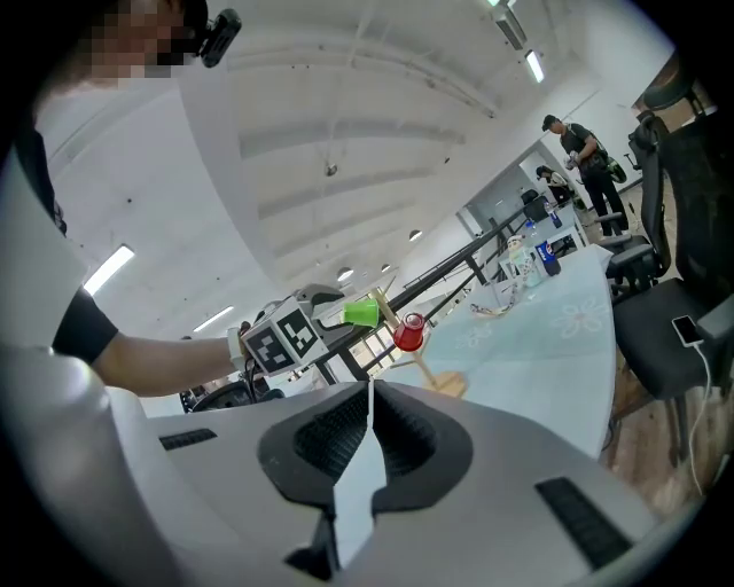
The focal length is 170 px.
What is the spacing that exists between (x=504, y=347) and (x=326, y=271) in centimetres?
674.1

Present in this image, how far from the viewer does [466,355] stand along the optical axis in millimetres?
513

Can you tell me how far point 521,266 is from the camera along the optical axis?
22.67 inches

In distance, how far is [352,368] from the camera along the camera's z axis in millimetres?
944

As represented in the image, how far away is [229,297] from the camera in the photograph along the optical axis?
13.855ft

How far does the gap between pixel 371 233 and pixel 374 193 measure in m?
2.09

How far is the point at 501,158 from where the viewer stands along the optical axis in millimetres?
3339

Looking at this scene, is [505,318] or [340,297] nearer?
[340,297]

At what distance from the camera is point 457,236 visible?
601.4cm

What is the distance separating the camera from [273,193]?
8.680ft

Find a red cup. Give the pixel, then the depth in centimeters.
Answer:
[410, 334], 35.4 centimeters

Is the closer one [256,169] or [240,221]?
[240,221]

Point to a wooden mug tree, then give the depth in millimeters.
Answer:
(442, 382), 450 millimeters

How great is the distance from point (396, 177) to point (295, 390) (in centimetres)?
537.7

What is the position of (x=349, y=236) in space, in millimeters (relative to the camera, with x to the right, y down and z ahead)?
(-788, -2029, 5733)

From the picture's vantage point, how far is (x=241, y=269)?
376.0 cm

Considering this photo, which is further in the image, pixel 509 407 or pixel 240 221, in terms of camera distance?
pixel 240 221

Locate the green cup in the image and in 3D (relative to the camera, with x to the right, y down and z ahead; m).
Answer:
(361, 313), at (-0.024, 0.041, 0.398)

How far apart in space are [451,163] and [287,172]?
495.9 centimetres

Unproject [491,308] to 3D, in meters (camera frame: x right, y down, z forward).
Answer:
(0.520, 0.057, 0.672)
